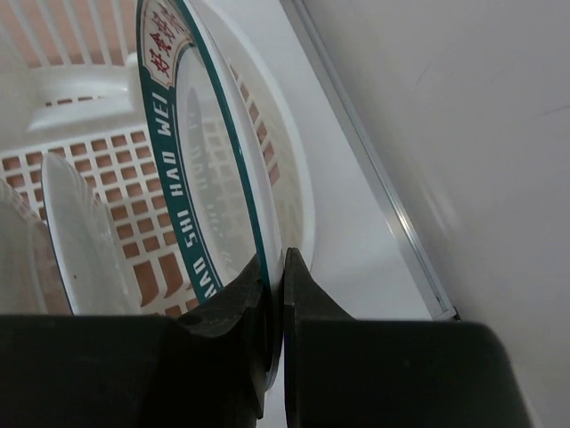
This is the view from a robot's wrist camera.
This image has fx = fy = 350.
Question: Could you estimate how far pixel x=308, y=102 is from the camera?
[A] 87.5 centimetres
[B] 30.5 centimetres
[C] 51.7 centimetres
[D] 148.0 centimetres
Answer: C

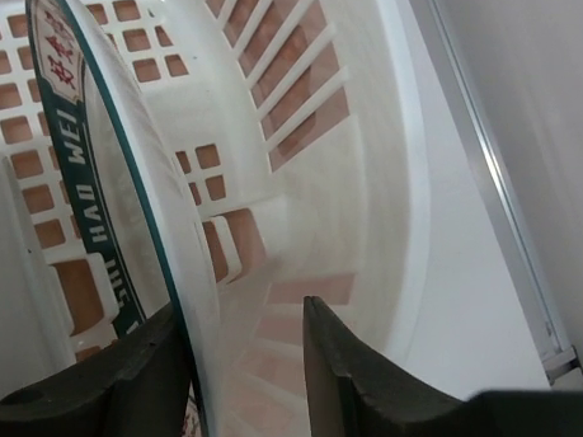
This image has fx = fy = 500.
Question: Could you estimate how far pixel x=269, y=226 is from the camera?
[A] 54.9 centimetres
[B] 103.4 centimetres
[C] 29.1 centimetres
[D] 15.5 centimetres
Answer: C

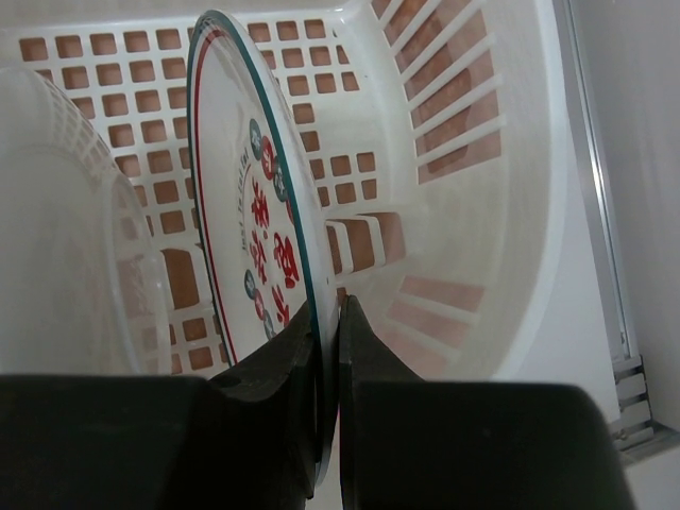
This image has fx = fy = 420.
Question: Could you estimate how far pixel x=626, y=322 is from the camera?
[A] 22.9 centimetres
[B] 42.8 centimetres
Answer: B

